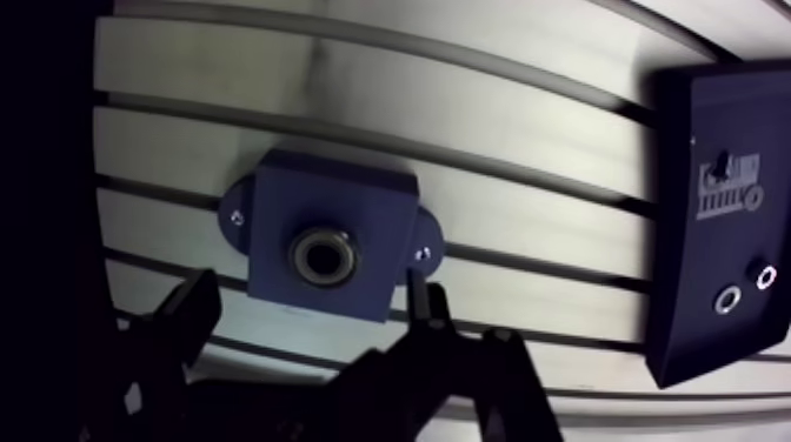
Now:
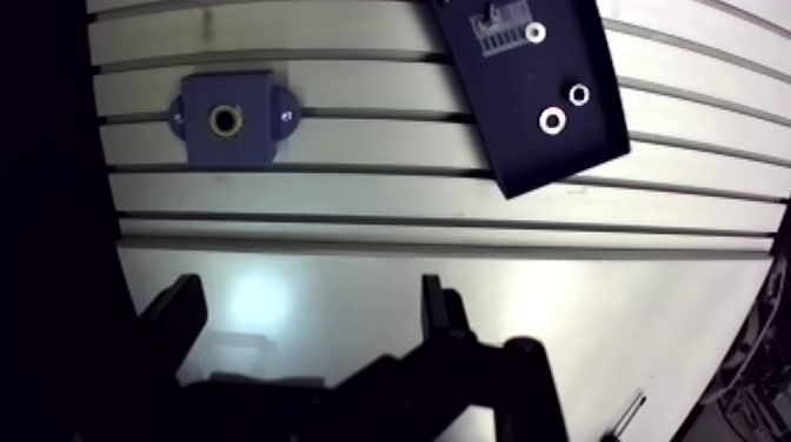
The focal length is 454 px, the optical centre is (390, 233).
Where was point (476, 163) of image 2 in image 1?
[628, 336]
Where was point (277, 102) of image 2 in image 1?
[416, 237]
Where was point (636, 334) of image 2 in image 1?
out of view
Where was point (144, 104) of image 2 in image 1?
[176, 174]
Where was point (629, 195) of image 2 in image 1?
[748, 368]
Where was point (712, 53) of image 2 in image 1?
out of view
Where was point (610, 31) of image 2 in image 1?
out of view
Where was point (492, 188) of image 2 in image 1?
[637, 364]
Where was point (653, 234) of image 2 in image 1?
[749, 400]
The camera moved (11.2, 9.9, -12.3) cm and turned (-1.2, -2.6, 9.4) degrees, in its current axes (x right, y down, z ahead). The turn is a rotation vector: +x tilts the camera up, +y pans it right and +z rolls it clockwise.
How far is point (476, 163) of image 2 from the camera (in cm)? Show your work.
Same point in image 1: (628, 336)
Lens distortion: too large to triangulate
Depth: about 38.9 cm
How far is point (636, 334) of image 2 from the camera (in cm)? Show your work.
Same point in image 1: out of view, so can't triangulate
Depth: about 48.6 cm
